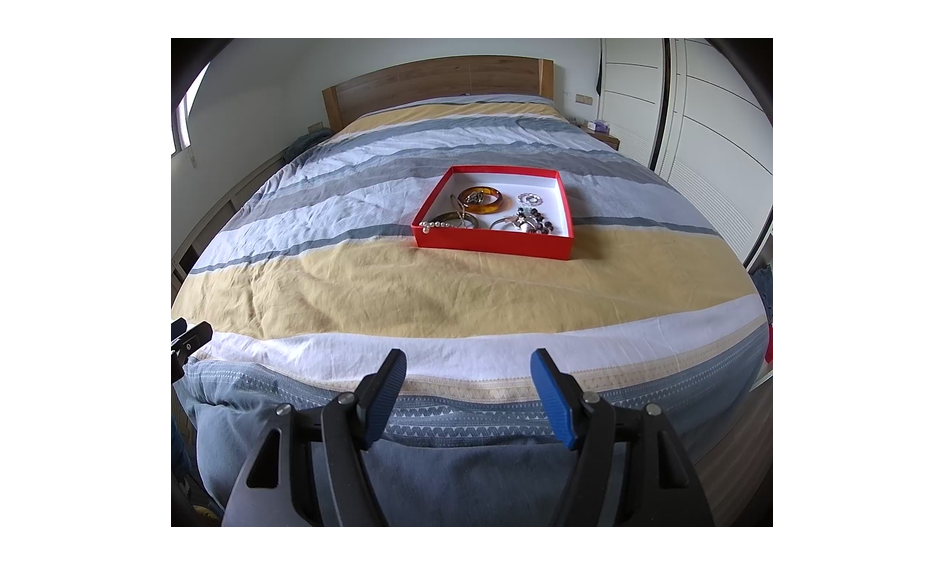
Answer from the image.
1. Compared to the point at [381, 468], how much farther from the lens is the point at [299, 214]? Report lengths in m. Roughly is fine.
0.31 meters, approximately.
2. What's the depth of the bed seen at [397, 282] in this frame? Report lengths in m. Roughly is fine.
Roughly 0.25 meters from the viewpoint.
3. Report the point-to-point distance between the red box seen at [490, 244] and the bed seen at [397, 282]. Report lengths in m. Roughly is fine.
approx 0.12 meters
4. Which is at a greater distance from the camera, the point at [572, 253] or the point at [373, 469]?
Farther: the point at [572, 253]
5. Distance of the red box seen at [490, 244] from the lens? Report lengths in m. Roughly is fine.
0.27 meters from the camera.
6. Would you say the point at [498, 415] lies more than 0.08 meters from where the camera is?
Yes
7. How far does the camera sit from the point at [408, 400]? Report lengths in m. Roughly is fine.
The point at [408, 400] sits about 0.17 meters away.
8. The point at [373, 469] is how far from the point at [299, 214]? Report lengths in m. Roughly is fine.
About 0.55 meters, straight-line.
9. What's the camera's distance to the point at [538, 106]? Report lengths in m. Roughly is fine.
Roughly 1.08 meters from the viewpoint.
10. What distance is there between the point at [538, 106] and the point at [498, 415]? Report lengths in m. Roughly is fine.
Best guess: 1.64 meters.
